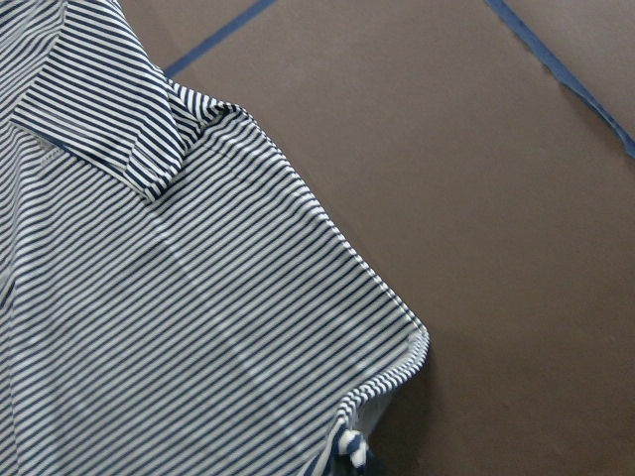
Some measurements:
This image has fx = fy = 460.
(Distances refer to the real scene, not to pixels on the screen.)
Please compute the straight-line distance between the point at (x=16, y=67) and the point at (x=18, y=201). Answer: 0.124m
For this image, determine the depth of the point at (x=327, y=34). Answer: 0.354m
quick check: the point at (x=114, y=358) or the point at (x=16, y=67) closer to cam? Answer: The point at (x=114, y=358)
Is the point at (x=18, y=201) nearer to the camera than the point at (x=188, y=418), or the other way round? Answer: The point at (x=188, y=418)
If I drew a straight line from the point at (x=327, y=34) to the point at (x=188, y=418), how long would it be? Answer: 0.299m
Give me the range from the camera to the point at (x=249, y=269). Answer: 0.325m
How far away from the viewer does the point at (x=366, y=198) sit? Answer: 0.323m
